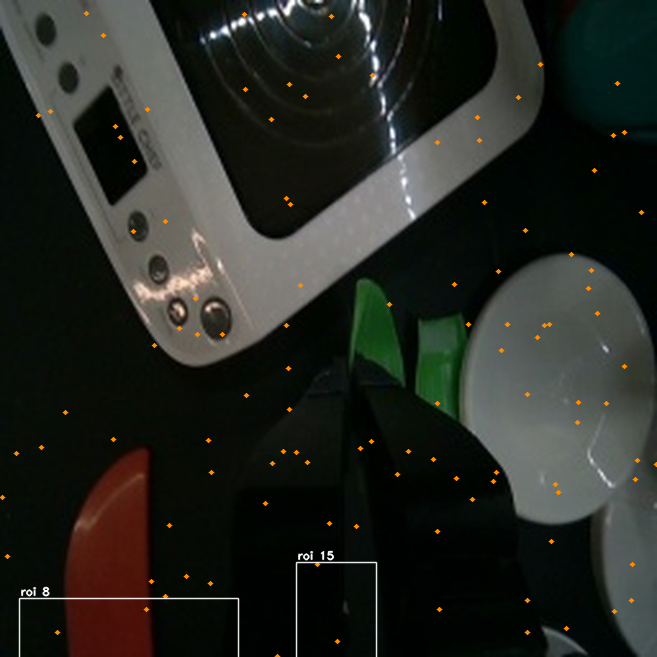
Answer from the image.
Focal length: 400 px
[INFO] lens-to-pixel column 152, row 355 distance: 210 millimeters
